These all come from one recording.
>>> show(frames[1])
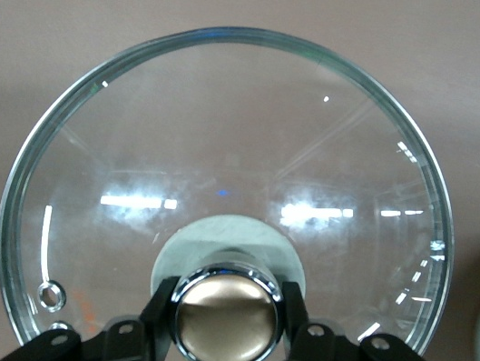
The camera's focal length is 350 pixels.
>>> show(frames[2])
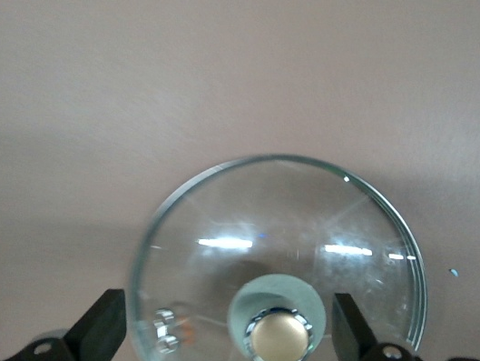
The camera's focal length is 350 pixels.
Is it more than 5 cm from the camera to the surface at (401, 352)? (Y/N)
Y

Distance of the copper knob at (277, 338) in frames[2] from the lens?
~23.0 cm

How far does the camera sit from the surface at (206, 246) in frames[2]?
~29.1 cm

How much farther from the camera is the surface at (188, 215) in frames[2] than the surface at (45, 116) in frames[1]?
11.3 cm

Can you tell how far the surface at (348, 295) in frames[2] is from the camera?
~14.4 cm

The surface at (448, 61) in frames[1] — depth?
~34.0 cm

